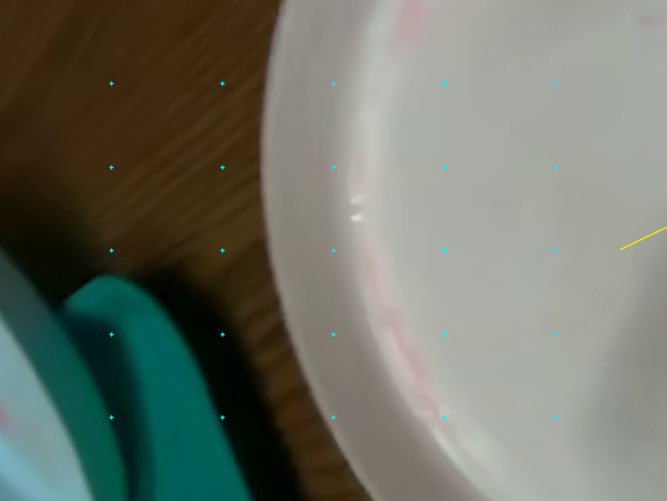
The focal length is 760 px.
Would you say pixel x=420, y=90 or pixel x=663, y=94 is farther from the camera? pixel x=420, y=90
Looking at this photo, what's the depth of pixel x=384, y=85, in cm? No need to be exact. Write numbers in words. eighteen centimetres
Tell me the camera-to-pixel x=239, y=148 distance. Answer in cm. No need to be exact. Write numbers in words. twenty-three centimetres
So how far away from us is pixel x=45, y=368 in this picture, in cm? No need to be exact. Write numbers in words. thirty-one centimetres
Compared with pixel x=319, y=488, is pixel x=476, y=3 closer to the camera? yep
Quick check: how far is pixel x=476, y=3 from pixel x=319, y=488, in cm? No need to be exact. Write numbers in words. sixteen centimetres
